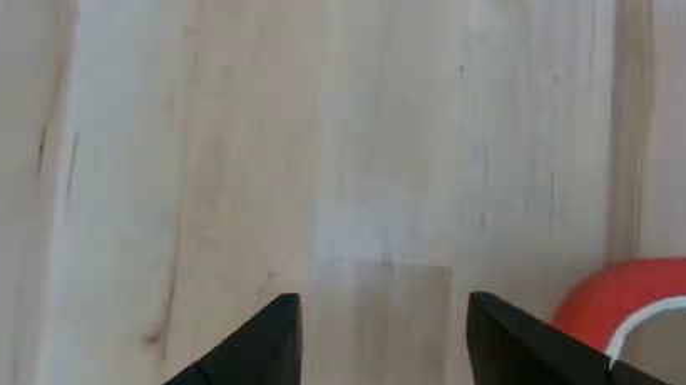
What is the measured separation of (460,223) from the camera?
0.541 ft

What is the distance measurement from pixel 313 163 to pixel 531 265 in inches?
2.88

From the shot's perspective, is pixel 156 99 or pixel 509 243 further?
pixel 156 99

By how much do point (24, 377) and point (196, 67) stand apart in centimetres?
11.9

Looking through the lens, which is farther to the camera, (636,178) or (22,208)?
(22,208)

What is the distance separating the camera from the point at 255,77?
182 millimetres

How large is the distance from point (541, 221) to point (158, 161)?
0.405 ft

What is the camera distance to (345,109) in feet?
0.576

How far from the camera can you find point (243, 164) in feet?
0.584

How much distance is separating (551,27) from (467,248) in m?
0.072

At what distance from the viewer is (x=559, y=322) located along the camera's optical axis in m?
0.148

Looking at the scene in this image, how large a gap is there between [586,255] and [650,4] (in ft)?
0.256

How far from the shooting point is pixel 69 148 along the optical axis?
18.7cm

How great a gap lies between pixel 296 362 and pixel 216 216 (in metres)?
0.092

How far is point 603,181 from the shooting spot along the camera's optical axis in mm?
161

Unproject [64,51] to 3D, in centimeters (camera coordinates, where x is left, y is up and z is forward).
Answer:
(9.7, 4.9, 19.4)

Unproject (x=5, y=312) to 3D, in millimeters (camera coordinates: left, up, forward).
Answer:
(115, -41, 183)

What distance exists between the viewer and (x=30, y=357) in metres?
0.179

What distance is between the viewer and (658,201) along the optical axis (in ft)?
0.517

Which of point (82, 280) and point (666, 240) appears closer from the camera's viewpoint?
point (666, 240)

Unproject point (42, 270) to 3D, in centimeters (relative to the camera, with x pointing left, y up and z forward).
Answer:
(10.2, -2.6, 18.3)
